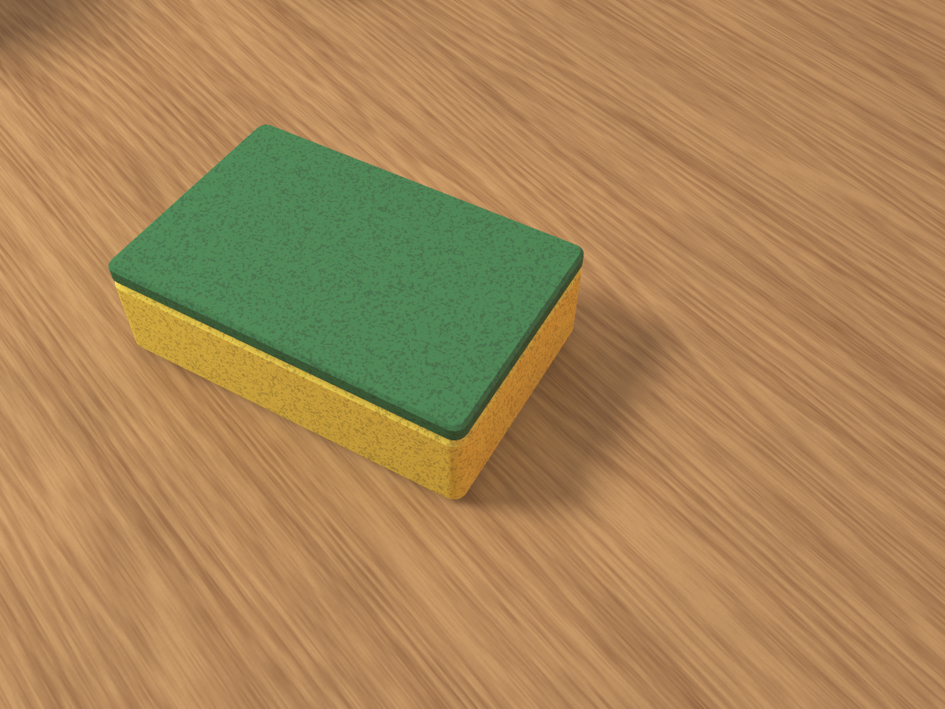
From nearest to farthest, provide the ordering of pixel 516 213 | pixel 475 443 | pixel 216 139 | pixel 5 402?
pixel 475 443
pixel 5 402
pixel 516 213
pixel 216 139

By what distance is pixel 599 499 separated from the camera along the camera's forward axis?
0.907 ft

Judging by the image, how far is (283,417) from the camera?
29.2cm

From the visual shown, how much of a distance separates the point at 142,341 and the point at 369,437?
3.20 inches

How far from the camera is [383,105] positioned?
1.262 feet

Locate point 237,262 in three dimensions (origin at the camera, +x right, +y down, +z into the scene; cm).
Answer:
(-6.6, -2.6, 28.2)

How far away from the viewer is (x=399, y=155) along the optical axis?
14.43 inches

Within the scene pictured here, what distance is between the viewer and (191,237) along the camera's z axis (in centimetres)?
28.8

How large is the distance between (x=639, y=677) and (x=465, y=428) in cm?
7.3

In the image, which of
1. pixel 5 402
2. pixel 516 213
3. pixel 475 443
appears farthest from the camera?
pixel 516 213

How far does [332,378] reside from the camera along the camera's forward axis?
26.0cm

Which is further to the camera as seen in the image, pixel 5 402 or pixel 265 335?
pixel 5 402

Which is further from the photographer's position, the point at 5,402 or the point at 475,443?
the point at 5,402

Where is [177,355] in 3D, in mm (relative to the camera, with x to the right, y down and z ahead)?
(-87, 0, 297)

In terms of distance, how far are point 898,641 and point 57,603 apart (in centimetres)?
21.1

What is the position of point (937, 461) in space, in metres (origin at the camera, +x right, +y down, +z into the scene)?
(0.132, 0.030, 0.286)

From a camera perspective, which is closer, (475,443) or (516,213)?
(475,443)

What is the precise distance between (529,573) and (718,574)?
0.161 ft

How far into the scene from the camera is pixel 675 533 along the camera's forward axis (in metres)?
0.270

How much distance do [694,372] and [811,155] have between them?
11.7 cm

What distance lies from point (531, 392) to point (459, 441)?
49 mm

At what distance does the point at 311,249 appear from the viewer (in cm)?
28.6

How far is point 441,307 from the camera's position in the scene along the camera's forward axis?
0.895ft
